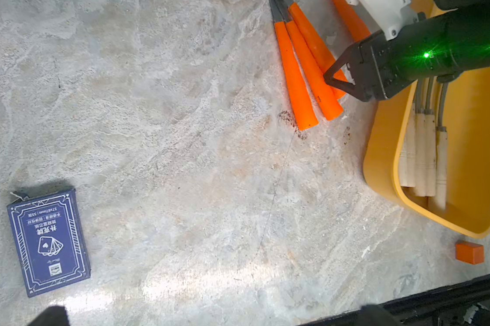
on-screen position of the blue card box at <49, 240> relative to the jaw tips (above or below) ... above
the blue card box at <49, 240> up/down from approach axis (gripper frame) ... 12.5 cm down
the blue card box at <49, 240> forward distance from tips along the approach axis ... 16.6 cm
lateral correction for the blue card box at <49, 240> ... 16.6 cm left
